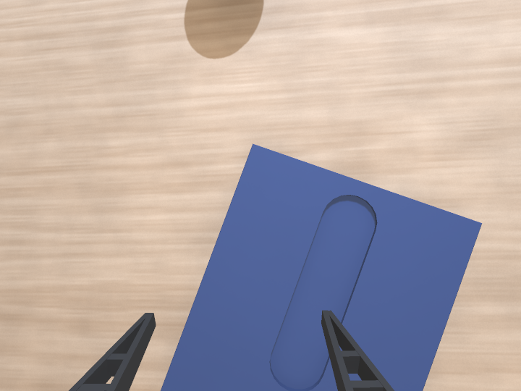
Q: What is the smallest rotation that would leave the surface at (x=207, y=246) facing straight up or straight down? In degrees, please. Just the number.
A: 0
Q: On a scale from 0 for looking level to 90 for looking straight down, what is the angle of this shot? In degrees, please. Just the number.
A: 83
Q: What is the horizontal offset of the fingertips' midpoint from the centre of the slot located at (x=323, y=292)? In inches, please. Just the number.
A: 1.6
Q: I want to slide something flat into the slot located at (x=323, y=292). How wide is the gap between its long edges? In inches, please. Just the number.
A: 1.4
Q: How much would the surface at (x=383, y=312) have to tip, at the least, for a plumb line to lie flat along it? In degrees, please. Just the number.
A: 90
